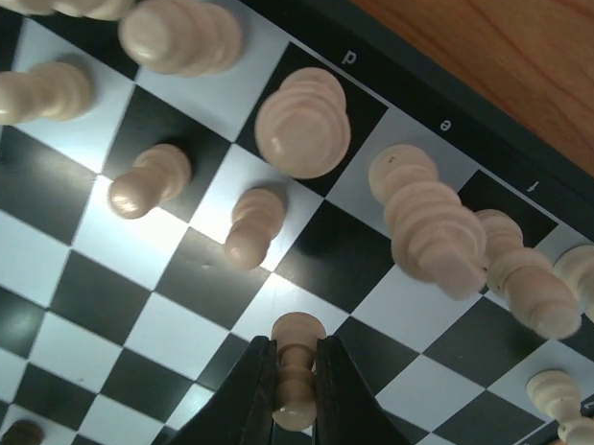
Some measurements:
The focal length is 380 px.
The cream peg-like pawn at [297, 378] lies at roughly 8 cm from the camera.
The real-world distance between the point at [284, 186] and the cream peg-like pawn at [297, 378] is approximately 5 cm.
The range from the camera to the board at [102, 253] is 13 cm.
